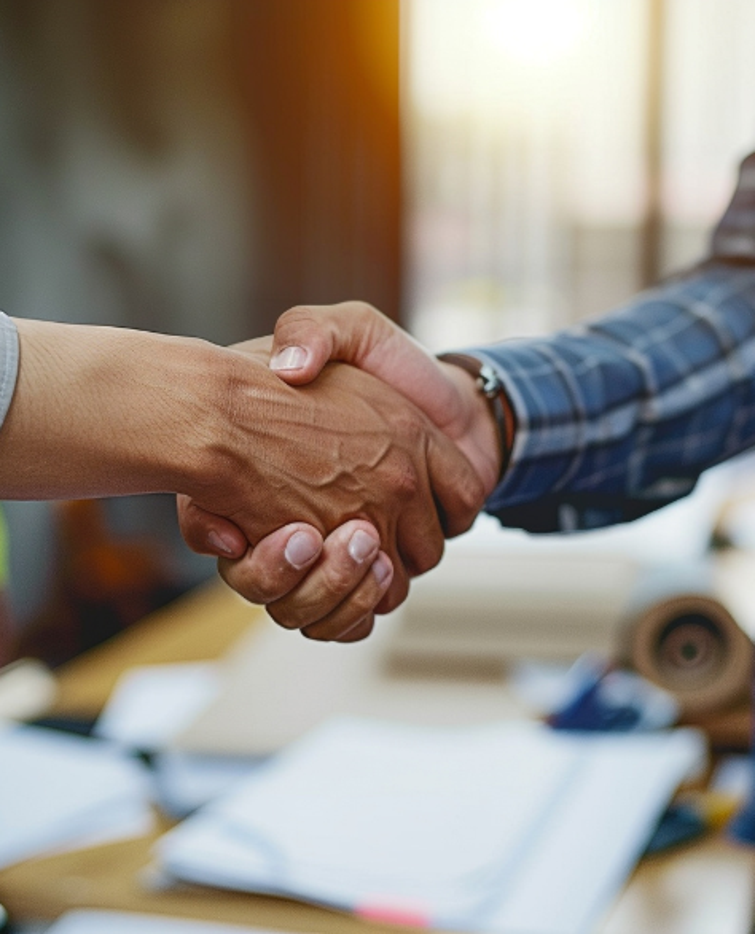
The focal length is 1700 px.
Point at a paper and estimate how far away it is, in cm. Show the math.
Pixel: (442, 825)
Edges: (164, 839), (661, 810)
Size in the image = sqrt((661 - 164)^2 + (839 - 810)^2) = 498 px
True size: about 24.3 cm
Distance from the camera = focal length * true size / size in the image = 1700 * 24.3 / 498 = 83.0 cm
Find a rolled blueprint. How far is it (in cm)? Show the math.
Pixel: (688, 640)
Edges: (647, 578), (730, 705)
Size in the image = sqrt((730 - 647)^2 + (705 - 578)^2) = 152 px
True size: about 8.5 cm
Distance from the camera = focal length * true size / size in the image = 1700 * 8.5 / 152 = 95.1 cm
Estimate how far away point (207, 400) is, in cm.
71.1
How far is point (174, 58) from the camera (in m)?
1.013
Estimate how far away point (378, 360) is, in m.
0.806
